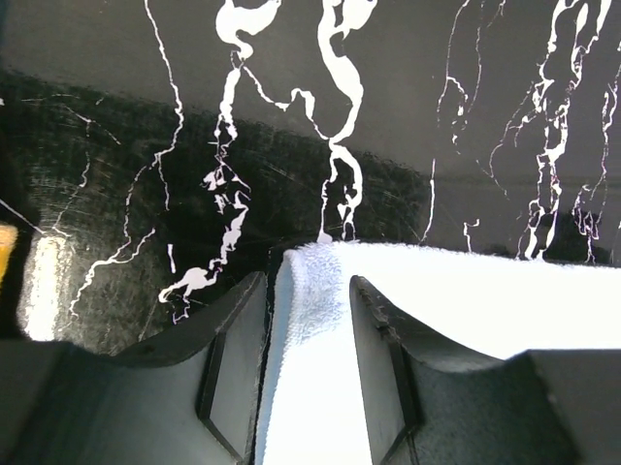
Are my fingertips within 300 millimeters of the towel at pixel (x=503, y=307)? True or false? true
